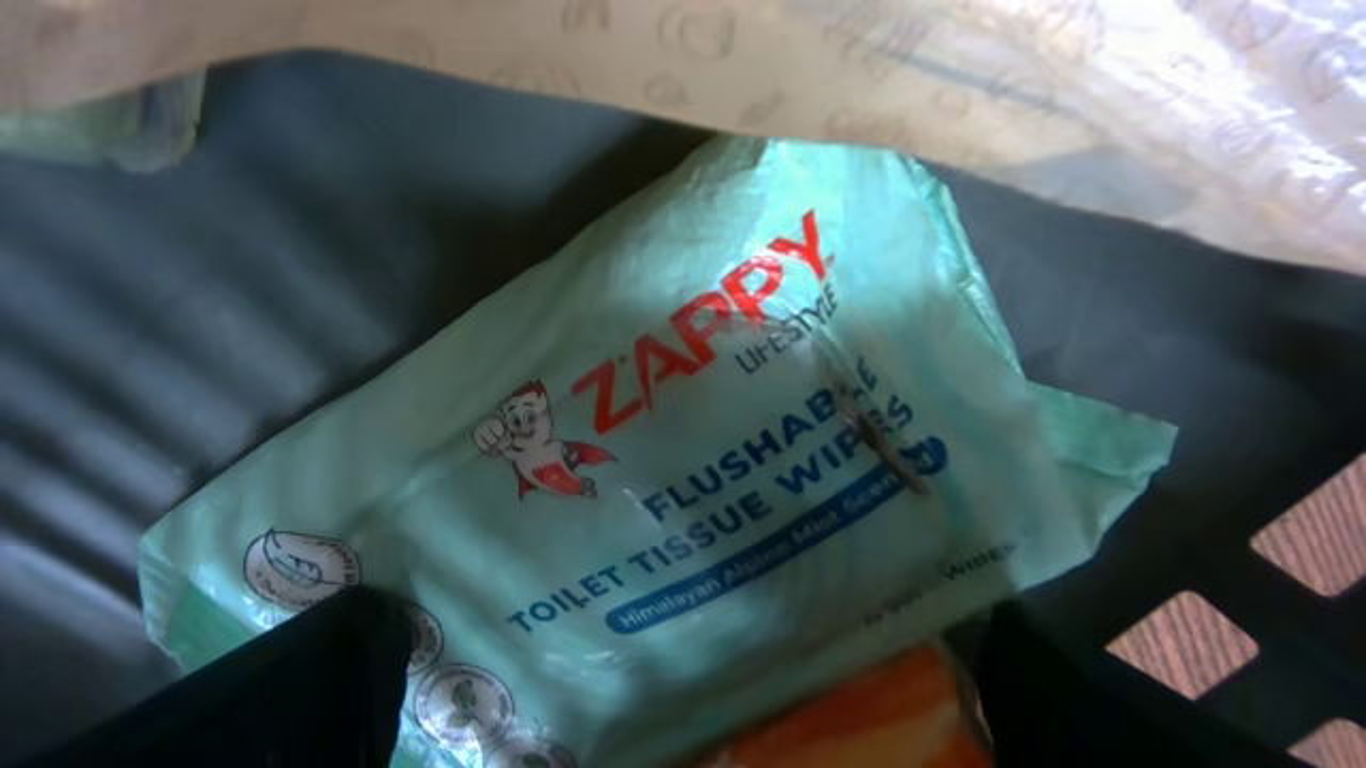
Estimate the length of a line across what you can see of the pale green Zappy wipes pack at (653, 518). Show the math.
Actual size ≈ 6.6 cm
Edges: (499, 291), (780, 704)
Apparent size = sqrt((780 - 499)^2 + (704 - 291)^2) = 500 px
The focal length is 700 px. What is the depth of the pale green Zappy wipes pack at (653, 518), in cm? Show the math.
Depth = focal length * actual size / apparent size = 700 * 6.6 / 500 = 9.2 cm
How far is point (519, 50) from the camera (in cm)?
7.1
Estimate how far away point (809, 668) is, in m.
0.093
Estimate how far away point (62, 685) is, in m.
0.103
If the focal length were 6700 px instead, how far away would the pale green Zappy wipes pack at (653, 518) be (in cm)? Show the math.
Depth = focal length * actual size / apparent size = 6700 * 6.6 / 500 = 88.4 cm
